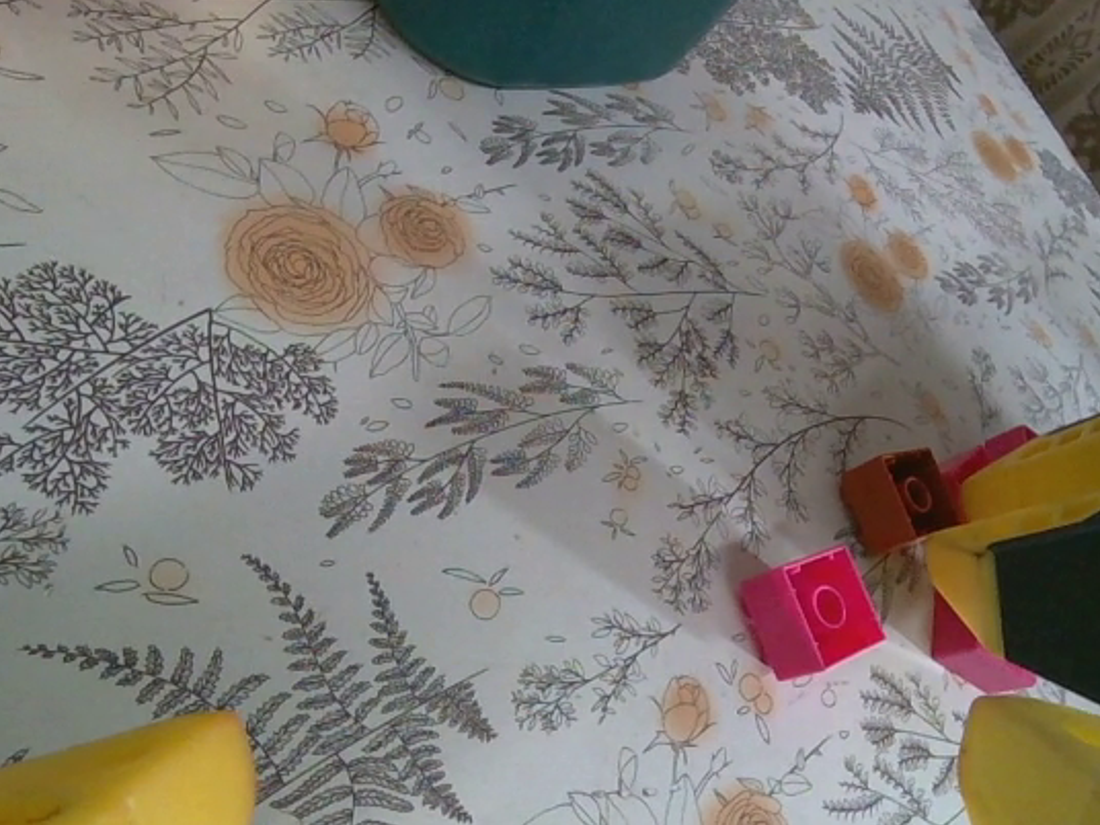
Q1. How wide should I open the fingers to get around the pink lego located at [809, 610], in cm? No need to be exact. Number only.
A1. 4

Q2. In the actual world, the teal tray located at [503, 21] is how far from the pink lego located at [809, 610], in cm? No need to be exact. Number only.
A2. 20

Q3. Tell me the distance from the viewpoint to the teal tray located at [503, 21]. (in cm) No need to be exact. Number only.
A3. 25

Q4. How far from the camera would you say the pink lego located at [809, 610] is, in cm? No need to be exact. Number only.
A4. 23

